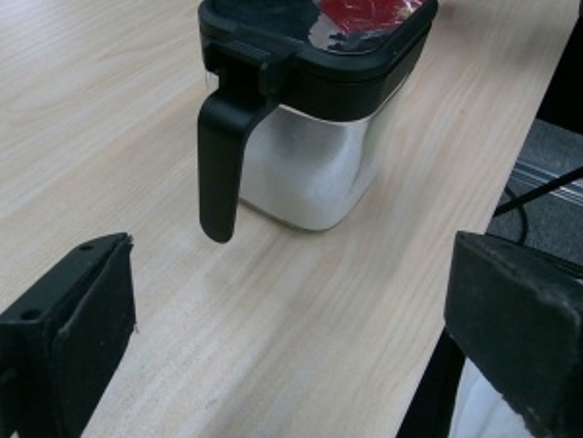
<question>How much distance separates the camera from the black handle @ (x=223, y=157) (mm)?</question>
<answer>143 mm</answer>
<question>How much distance separates the camera from point (x=297, y=206) (mm)?</question>
<answer>188 mm</answer>
<question>How much distance separates the camera from point (x=241, y=208) (mm)?</question>
<answer>206 mm</answer>
<question>How much distance separates the camera from point (x=363, y=241) (mm)?</question>
<answer>200 mm</answer>
<question>How much distance separates the camera from point (x=390, y=146) (mm)?</question>
<answer>244 mm</answer>
